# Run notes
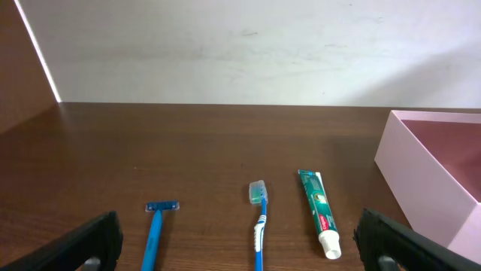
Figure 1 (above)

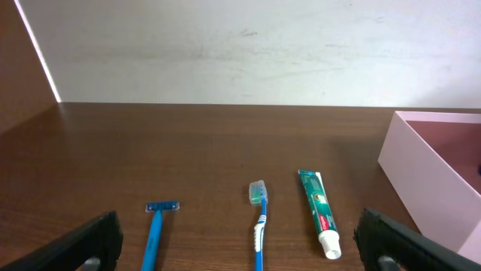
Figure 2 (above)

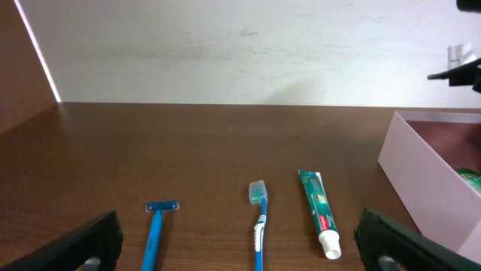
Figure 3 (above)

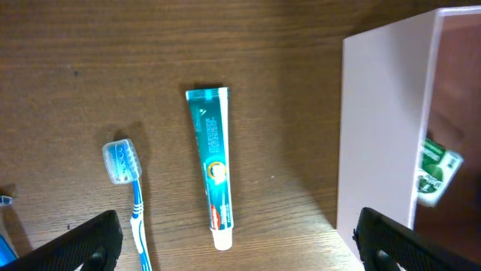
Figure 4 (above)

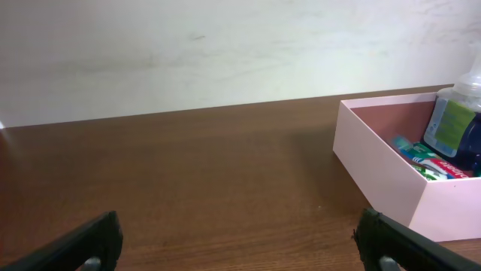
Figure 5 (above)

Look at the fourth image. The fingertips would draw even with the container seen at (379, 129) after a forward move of 0.08 meters.
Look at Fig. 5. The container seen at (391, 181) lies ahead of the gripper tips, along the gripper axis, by 0.15 meters.
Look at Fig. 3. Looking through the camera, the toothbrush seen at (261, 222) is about 0.29 meters away.
